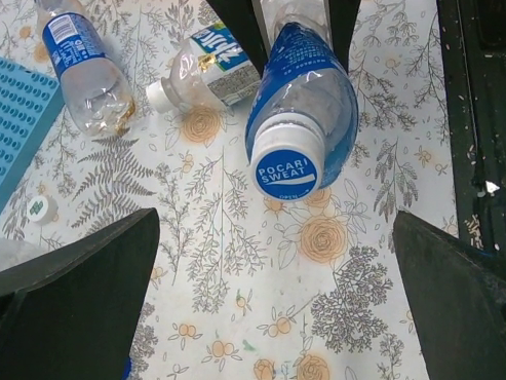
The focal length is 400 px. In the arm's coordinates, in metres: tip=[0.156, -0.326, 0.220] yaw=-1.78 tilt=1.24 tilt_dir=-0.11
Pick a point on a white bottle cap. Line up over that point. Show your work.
White bottle cap: pixel (286, 162)
Where the gripper would land: (346, 274)
Offset right in the image ≈ 0.003 m
Offset up in the image ≈ 0.022 m
Image right, in the arm's axes = (cos(yaw), sin(yaw)) = (cos(-1.78), sin(-1.78)) = (-0.208, -0.978)
Image up, in the arm's axes = (-sin(yaw), cos(yaw)) = (0.978, -0.208)
Move = offset right · image right + offset up · image up = 0.003 · (-0.208, -0.978) + 0.022 · (0.978, -0.208) = (0.021, -0.008) m
Goal = tip + move = (0.156, -0.326) + (0.021, -0.008) = (0.177, -0.334) m
Distance to move = √(0.021² + (-0.008)²) = 0.022 m
Lined up to begin with (within 0.02 m)? 0.022 ≥ 0.02, so no
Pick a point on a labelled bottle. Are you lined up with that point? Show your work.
Labelled bottle: pixel (98, 96)
Where the gripper would land: (346, 274)
Offset right in the image ≈ -0.230 m
Offset up in the image ≈ 0.170 m
Image right, in the arm's axes = (cos(yaw), sin(yaw)) = (cos(-1.78), sin(-1.78)) = (-0.208, -0.978)
Image up, in the arm's axes = (-sin(yaw), cos(yaw)) = (0.978, -0.208)
Move = offset right · image right + offset up · image up = -0.230 · (-0.208, -0.978) + 0.170 · (0.978, -0.208) = (0.214, 0.190) m
Goal = tip + move = (0.156, -0.326) + (0.214, 0.190) = (0.370, -0.136) m
Distance to move = √(0.214² + 0.190²) = 0.286 m
Lined up (within 0.02 m)? 0.286 ≥ 0.02, so no
